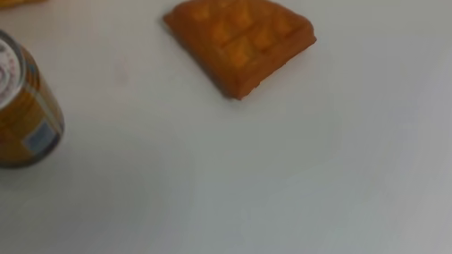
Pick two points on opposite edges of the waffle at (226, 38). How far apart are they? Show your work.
Actual span ≈ 7.4 cm
Edges: (197, 62), (272, 2)
Apparent span = sqrt((272 - 197)^2 + (62 - 2)^2) = 96 px
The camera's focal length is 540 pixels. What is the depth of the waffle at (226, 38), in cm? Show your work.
Distance = focal length * actual span / apparent span = 540 * 7.4 / 96 = 41.6 cm
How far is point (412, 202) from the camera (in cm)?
42.8
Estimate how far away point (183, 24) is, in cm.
40.6
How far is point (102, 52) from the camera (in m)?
0.410
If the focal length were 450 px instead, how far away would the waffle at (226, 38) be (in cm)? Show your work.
Distance = focal length * actual span / apparent span = 450 * 7.4 / 96 = 34.7 cm
